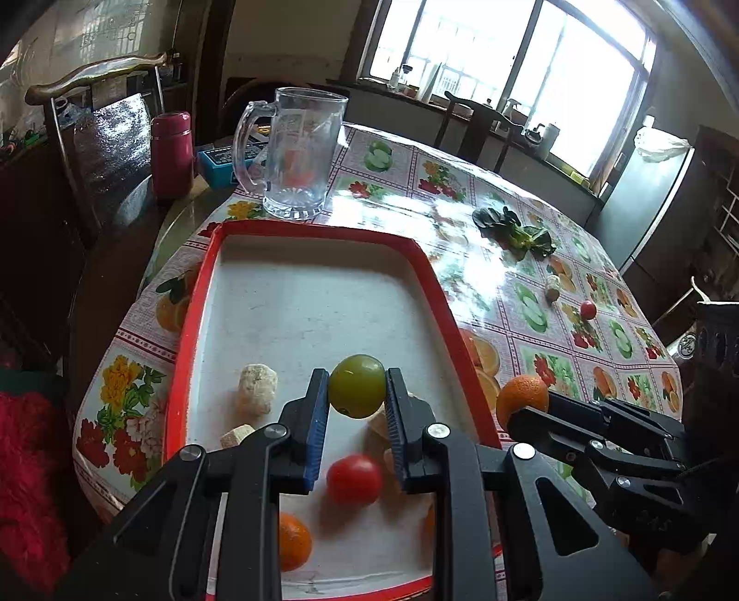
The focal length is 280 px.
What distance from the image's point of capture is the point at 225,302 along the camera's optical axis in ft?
0.726

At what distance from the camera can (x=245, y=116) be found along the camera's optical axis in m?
0.218

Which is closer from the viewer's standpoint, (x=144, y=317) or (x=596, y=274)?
(x=144, y=317)

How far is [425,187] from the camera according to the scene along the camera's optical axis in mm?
448

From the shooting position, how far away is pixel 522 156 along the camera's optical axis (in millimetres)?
1298

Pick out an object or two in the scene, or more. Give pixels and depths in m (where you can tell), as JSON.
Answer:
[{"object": "green fruit", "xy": [356, 386], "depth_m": 0.110}, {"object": "glass mug", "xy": [295, 153]}, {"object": "table", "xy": [485, 287], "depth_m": 0.331}, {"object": "red-rimmed tray", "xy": [194, 323], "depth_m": 0.178}]

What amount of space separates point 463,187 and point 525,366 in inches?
14.23

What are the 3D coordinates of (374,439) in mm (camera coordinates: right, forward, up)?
(13, 177, -92)

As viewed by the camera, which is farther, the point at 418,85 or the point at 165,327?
the point at 418,85

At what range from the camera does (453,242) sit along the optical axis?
1.251 feet

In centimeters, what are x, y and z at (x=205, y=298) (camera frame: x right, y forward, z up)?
(-11.8, 20.3, 0.4)

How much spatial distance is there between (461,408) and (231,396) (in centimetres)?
17.1

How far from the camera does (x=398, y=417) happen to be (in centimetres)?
8.9

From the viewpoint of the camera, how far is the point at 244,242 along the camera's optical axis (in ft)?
0.850

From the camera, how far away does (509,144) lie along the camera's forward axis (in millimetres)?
1215

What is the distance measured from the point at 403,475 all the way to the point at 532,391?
97mm

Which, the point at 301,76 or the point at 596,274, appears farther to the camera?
the point at 301,76

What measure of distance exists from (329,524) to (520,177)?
1.826 m
